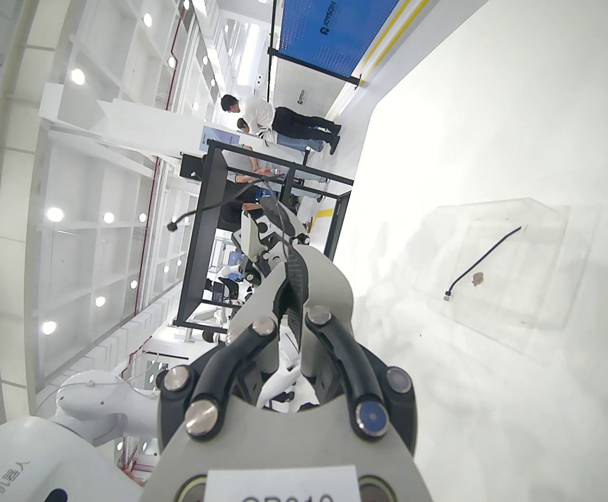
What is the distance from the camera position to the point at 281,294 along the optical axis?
102 mm

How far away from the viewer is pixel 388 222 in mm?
400

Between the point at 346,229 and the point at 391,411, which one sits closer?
the point at 391,411

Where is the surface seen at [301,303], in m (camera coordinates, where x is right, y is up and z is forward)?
(0.000, -0.029, 0.096)

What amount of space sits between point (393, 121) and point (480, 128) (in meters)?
0.240

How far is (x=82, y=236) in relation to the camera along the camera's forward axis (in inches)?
121.33

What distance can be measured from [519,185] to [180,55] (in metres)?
5.442

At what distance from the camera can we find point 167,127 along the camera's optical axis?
110.43 inches

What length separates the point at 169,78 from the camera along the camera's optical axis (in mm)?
3946

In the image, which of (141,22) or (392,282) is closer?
(392,282)

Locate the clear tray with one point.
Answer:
(542, 238)

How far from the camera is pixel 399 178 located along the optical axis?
39.5 cm

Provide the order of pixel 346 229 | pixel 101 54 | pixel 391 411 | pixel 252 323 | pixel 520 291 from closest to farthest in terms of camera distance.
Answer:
pixel 391 411
pixel 252 323
pixel 520 291
pixel 346 229
pixel 101 54

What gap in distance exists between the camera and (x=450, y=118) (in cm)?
30.5

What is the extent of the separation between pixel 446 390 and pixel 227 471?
26.2cm

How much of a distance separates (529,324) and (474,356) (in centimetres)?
5.9

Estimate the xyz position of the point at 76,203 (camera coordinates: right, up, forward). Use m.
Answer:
(-3.040, 0.420, 2.901)

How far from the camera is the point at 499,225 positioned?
0.208m
